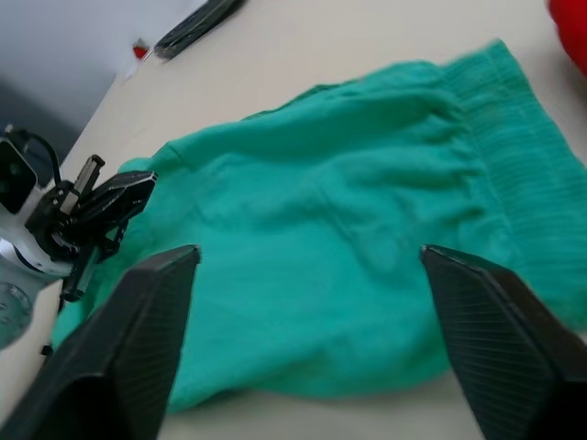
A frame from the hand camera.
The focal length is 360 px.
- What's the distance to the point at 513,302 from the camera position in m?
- 0.065 metres
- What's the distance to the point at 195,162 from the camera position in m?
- 0.311 metres
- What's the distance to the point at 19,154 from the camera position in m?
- 0.254 metres
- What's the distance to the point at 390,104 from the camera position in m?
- 0.200 metres
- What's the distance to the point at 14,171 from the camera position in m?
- 0.252 metres
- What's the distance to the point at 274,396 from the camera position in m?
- 0.164 metres
